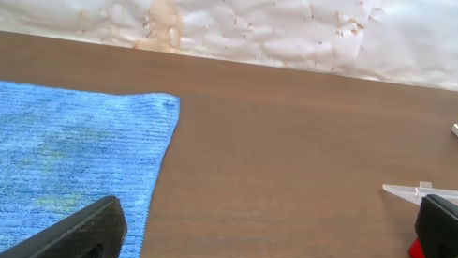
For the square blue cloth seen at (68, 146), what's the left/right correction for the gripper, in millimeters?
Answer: Left 228 mm
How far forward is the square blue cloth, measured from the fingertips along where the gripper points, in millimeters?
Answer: Approximately 191 mm
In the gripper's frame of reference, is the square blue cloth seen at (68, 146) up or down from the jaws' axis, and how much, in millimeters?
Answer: Down 119 mm
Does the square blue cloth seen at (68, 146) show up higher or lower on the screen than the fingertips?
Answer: Higher
